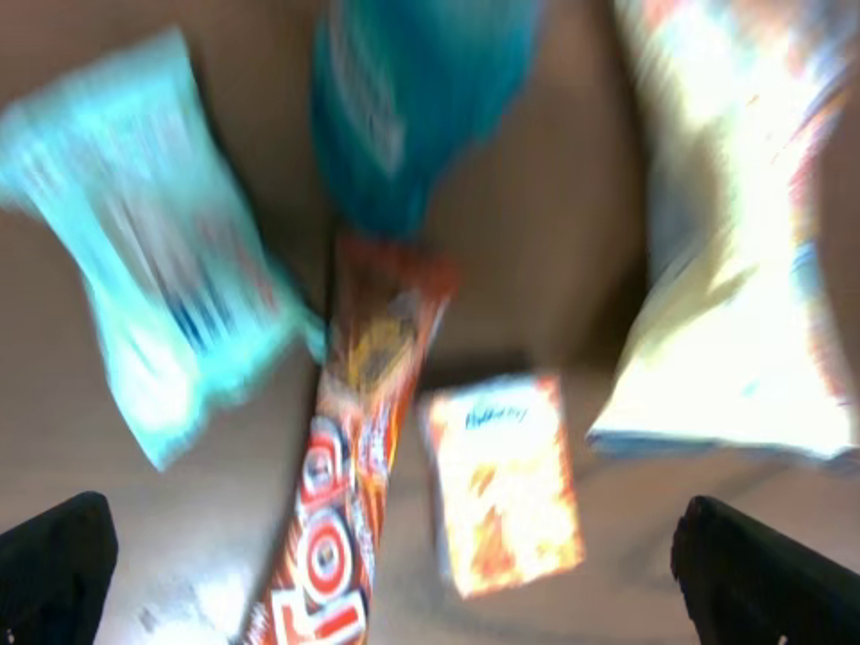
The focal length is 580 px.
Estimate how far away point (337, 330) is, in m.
0.210
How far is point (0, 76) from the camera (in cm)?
21.5
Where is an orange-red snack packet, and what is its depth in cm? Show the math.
Location: (491, 421)
Endpoints: (485, 381), (516, 585)
Size in pixels = √((516 - 485)² + (585 - 381)²) = 206 px
Actual size ≈ 7.7 cm
Distance = focal length × actual size / size in pixels = 580 × 7.7 / 206 = 21.7 cm
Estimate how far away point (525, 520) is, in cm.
21.9
